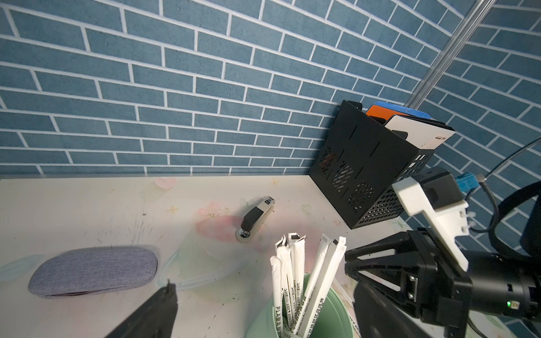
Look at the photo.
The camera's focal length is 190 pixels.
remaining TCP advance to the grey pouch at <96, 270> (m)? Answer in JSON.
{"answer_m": 0.150}

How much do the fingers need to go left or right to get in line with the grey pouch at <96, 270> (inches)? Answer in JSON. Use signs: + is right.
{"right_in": -10.7}

